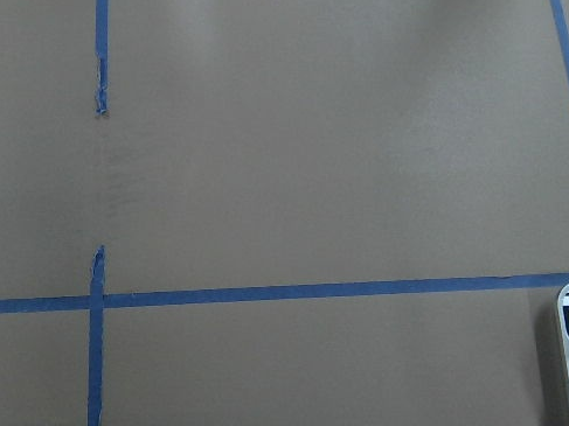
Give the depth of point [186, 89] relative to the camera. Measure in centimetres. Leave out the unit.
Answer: 44.2
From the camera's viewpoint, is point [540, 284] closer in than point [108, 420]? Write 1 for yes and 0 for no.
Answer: 0
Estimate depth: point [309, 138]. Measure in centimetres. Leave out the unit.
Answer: 44.0
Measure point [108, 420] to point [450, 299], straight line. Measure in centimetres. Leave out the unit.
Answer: 26.3
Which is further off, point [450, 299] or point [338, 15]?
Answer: point [338, 15]
